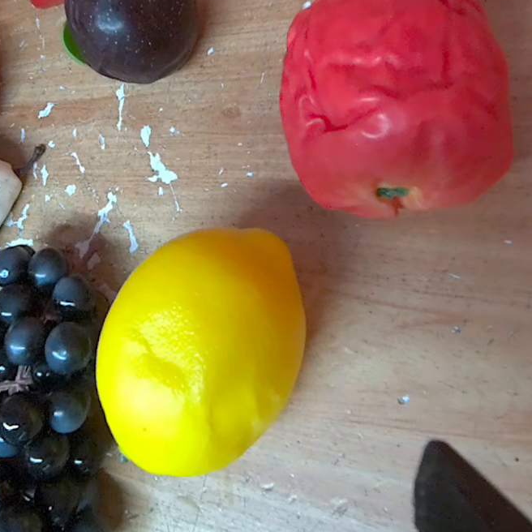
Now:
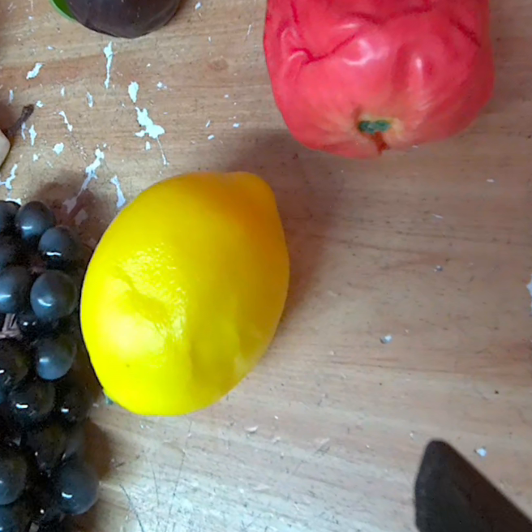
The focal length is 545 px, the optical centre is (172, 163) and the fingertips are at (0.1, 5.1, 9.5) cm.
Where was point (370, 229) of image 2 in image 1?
[386, 286]
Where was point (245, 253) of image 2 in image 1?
[262, 317]
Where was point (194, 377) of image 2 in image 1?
[211, 442]
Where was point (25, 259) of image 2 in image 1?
[39, 308]
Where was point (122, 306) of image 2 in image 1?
[138, 369]
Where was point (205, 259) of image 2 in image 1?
[222, 325]
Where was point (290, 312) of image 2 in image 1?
[305, 368]
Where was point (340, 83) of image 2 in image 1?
[359, 154]
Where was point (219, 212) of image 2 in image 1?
[235, 275]
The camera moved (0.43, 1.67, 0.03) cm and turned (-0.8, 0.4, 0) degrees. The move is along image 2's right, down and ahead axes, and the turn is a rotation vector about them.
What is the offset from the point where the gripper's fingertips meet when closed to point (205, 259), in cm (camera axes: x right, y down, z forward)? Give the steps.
Match in image 1: (222, 325)
Lens distortion: small, but non-square pixels can throw off triangulation
Depth: about 17.4 cm
Right of the camera: about 1.1 cm
Down from the camera: about 2.9 cm
From the fingertips = (right, down, depth) - fingertips = (1.1, 2.9, 17.4) - (0.1, 5.1, 9.5) = (1.0, -2.2, 7.9) cm
Would the fingertips close on that exact spot? no
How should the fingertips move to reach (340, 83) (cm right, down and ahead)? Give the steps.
Match in image 1: (359, 154)
Lens distortion: small
Without the rotation = (359, 154) rotated by (0.8, -0.4, 0) degrees = (355, 146)
Parallax in y = 146 - 83 = 63 px
Pixels from centre = 146 - 163 = -17 px
Depth = (focal length * move down - pixels from centre * move ahead) / parallax = (545 * 1.67 - (-17) * 0.03) / 63 = (910.15 - (-0.51)) / 63 = 910.66 / 63 = 14.5 cm
Right of the camera = (x - centre x) * depth / focal length = (340 - 172) * 14.5 / 545 = 4.5 cm
Down from the camera = (y - centre y) * depth / focal length = (83 - 163) * 14.5 / 545 = -2.1 cm
From the fingertips = (right, down, depth) - fingertips = (4.5, -2.1, 14.5) - (0.1, 5.1, 9.5) = (4.4, -7.2, 5.0) cm
Would the fingertips close on that exact spot? no
